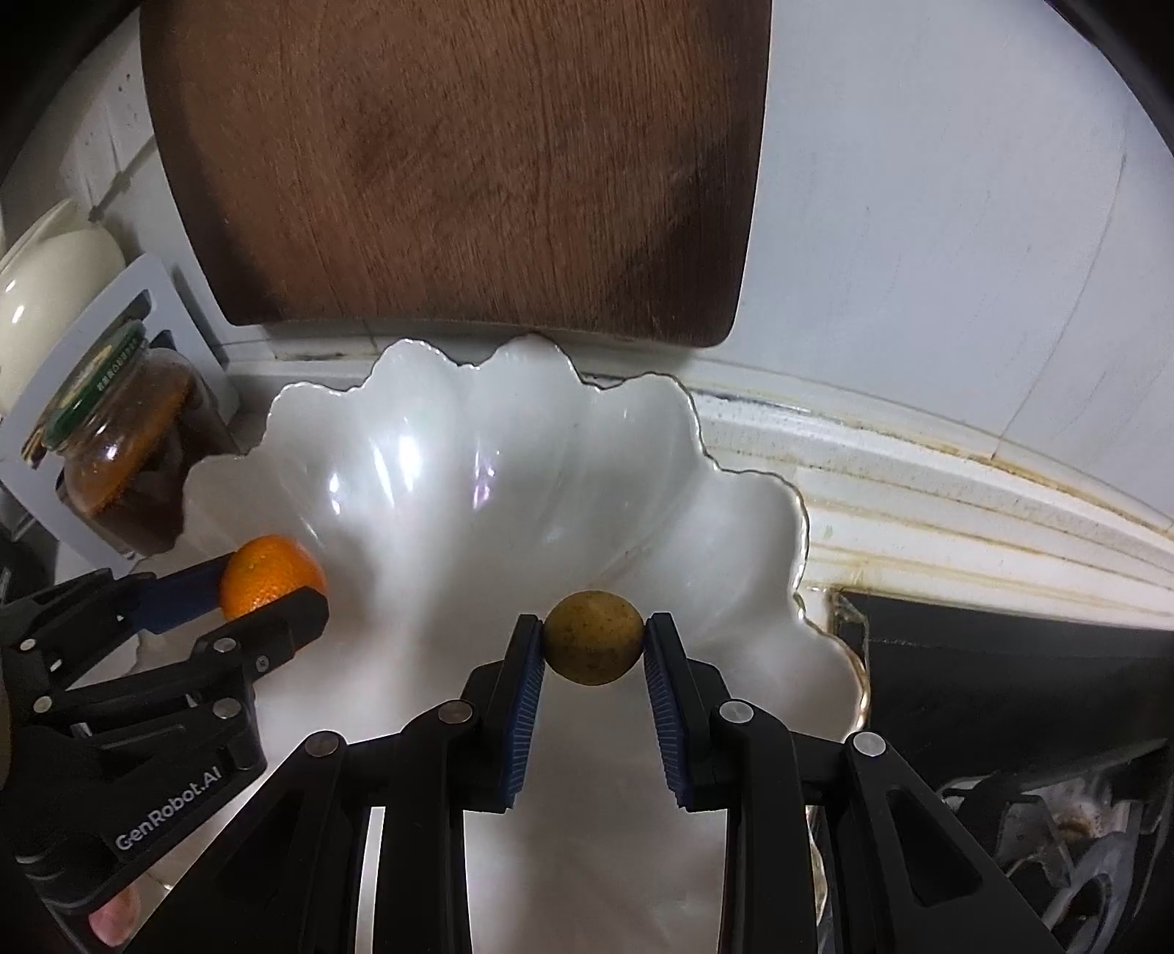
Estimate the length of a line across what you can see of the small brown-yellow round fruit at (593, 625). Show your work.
Real span ≈ 2.5 cm
Opposite edges: (593, 590), (593, 686)
Span in the image = 686 - 590 = 96 px
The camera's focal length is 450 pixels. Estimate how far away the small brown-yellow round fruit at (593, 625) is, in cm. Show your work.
Distance from the camera = focal length * real span / span in the image = 450 * 2.5 / 96 = 11.7 cm
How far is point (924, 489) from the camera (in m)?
0.183
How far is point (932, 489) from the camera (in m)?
0.180
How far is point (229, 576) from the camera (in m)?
0.121
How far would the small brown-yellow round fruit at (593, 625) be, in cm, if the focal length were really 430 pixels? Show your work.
Distance from the camera = focal length * real span / span in the image = 430 * 2.5 / 96 = 11.2 cm
